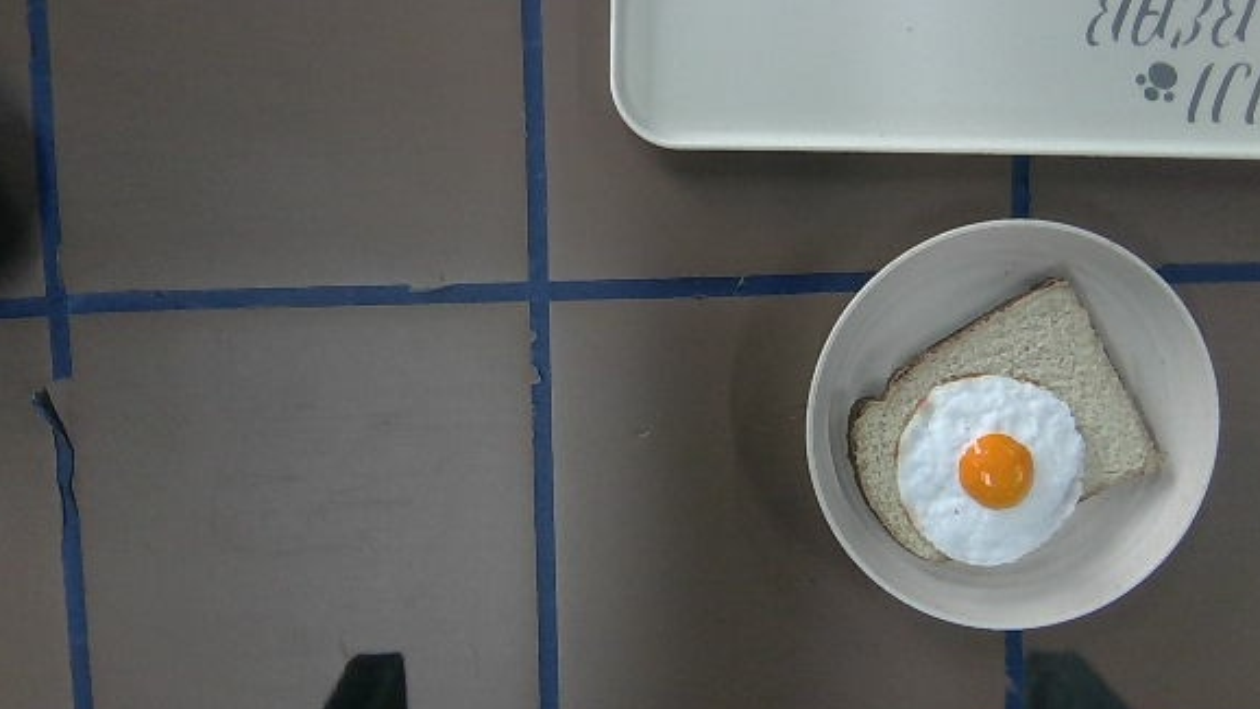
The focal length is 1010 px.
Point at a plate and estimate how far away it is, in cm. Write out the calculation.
Position in the image: (949, 280)
Edge pixels: (807, 424), (1217, 424)
Size in pixels = 1217 - 807 = 410 px
Physical size ≈ 19.7 cm
Depth = focal length * physical size / size in pixels = 1010 * 19.7 / 410 = 48.5 cm
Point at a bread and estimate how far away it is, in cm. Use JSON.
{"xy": [1040, 339], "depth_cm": 48.6}
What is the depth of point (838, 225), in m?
0.50
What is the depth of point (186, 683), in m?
0.52
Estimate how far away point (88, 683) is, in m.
0.52
